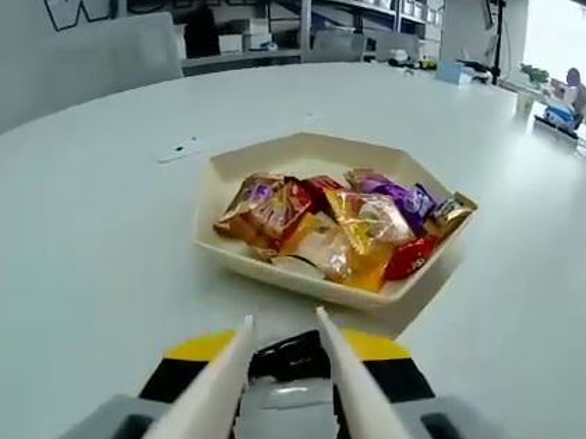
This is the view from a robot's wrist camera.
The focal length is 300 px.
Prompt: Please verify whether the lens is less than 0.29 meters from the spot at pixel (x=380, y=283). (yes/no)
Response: Yes.

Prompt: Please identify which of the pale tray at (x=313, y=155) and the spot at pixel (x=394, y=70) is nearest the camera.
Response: pale tray at (x=313, y=155)

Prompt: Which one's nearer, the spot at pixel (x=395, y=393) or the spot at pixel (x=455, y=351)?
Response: spot at pixel (x=395, y=393)

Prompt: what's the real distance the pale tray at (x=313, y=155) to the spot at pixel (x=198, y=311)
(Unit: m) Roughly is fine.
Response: 0.20

